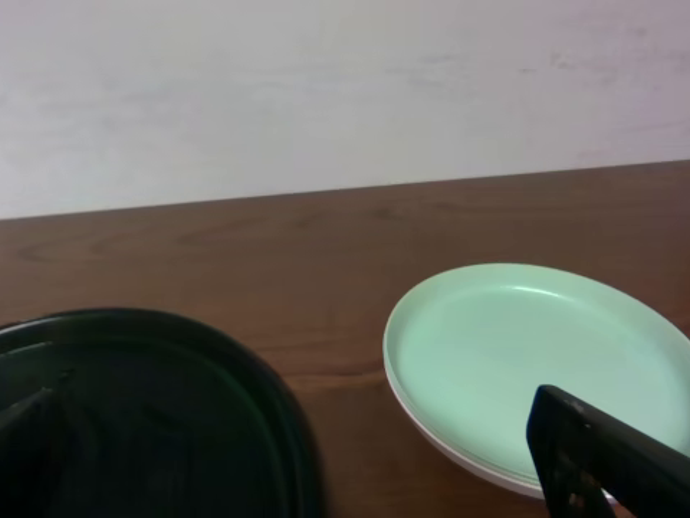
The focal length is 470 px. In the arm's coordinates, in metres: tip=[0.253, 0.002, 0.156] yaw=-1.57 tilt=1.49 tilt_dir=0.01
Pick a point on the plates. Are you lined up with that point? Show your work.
Plates: at (552, 353)
Going straight down, the gripper lands: below the image
Offset right in the image ≈ 0.164 m
Offset up in the image ≈ 0.184 m
Image right, in the arm's axes = (cos(yaw), sin(yaw)) = (cos(-1.57), sin(-1.57)) = (0.001, -1.000)
Image up, in the arm's axes = (-sin(yaw), cos(yaw)) = (1.000, 0.001)
Move = offset right × image right + offset up × image up = 0.164 × (0.001, -1.000) + 0.184 × (1.000, 0.001) = (0.184, -0.164) m
Goal = tip + move = (0.253, 0.002) + (0.184, -0.164) = (0.437, -0.162) m
Distance to move = √(0.184² + (-0.164)²) = 0.246 m
Lined up (within 0.02 m)? 0.246 ≥ 0.02, so no
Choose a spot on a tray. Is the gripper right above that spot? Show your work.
Tray: at (164, 417)
Going straight down, the gripper lands: below the image
Offset right in the image ≈ -0.104 m
Offset up in the image ≈ 0.152 m
Image right, in the arm's axes = (cos(yaw), sin(yaw)) = (cos(-1.57), sin(-1.57)) = (0.001, -1.000)
Image up, in the arm's axes = (-sin(yaw), cos(yaw)) = (1.000, 0.001)
Move = offset right × image right + offset up × image up = -0.104 × (0.001, -1.000) + 0.152 × (1.000, 0.001) = (0.152, 0.104) m
Goal = tip + move = (0.253, 0.002) + (0.152, 0.104) = (0.405, 0.106) m
Distance to move = √(0.152² + 0.104²) = 0.184 m
Lined up (within 0.02 m)? 0.184 ≥ 0.02, so no
